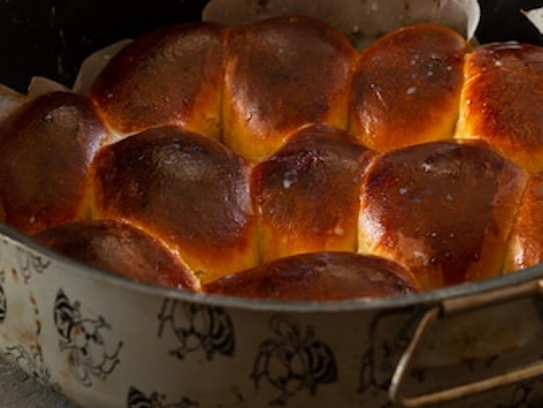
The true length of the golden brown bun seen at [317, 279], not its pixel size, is 2.9 in.
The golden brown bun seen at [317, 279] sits 30.7 in from the camera.
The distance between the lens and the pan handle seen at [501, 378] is 29.6 in.
